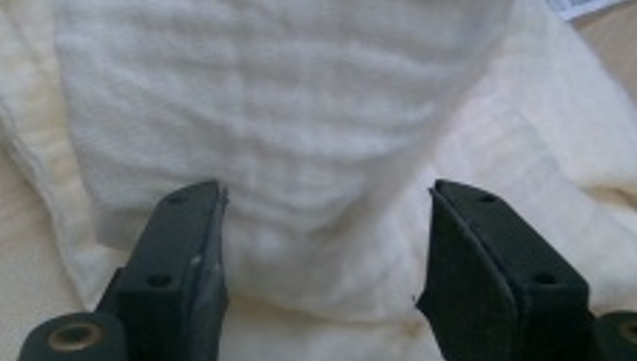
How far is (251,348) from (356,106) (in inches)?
1.72

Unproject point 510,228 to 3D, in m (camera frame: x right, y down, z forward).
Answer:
(0.025, 0.006, 0.084)

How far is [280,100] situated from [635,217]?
0.345ft

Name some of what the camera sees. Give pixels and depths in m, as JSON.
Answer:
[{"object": "cloth", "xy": [291, 95], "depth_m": 0.091}]

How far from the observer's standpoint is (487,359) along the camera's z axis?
0.078 meters

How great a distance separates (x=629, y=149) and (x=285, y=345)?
104mm

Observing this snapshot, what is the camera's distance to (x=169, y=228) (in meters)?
0.081

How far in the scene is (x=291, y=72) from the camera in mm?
91

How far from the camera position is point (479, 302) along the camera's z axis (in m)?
0.080

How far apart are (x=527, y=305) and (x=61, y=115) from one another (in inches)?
4.13

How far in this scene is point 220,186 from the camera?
9.3 cm

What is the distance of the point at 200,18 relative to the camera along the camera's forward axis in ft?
0.283

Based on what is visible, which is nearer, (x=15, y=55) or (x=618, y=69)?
(x=15, y=55)

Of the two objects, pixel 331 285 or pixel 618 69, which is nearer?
pixel 331 285

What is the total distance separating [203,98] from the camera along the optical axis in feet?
0.292

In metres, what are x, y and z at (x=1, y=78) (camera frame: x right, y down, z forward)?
(-0.070, -0.023, 0.131)

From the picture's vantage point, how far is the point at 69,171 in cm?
12.7

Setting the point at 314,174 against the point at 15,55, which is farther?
the point at 15,55
